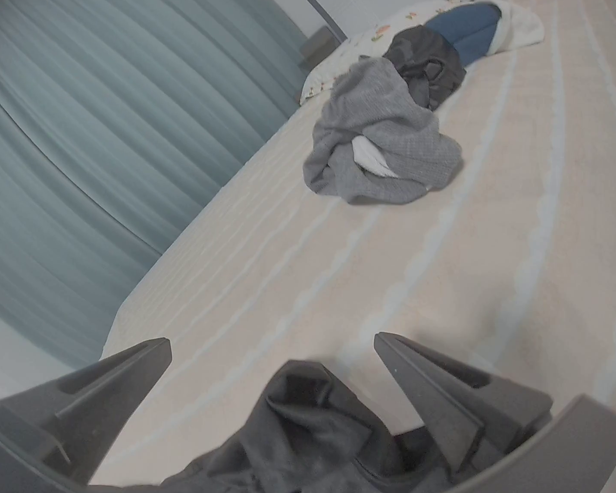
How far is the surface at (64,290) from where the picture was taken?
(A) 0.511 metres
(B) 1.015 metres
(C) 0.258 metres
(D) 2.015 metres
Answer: (B)
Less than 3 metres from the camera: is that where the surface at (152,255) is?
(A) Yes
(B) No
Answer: (A)
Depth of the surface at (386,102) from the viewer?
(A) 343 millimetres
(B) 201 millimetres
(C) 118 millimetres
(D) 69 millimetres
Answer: (B)
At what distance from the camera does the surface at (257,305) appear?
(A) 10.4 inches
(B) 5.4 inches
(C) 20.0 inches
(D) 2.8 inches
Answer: (A)
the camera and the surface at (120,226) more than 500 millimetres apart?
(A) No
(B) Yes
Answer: (B)
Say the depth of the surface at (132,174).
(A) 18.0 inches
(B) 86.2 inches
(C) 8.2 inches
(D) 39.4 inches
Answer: (D)
